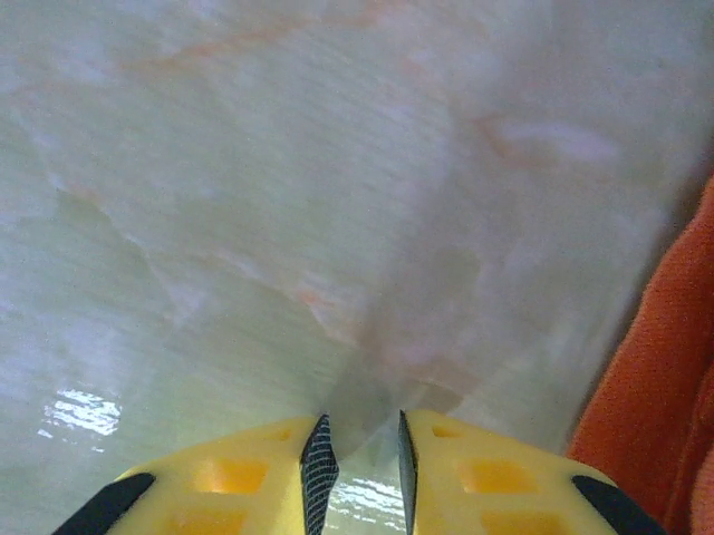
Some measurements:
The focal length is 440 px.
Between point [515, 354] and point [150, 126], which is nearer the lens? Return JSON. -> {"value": "point [150, 126]"}
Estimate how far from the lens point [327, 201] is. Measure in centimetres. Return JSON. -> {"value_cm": 8.3}
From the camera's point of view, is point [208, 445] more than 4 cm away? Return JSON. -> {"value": true}
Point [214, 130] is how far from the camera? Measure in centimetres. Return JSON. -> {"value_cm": 7.7}
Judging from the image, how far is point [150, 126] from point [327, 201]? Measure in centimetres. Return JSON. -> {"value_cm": 3.3}
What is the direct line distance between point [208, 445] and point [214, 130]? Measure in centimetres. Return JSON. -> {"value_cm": 5.4}
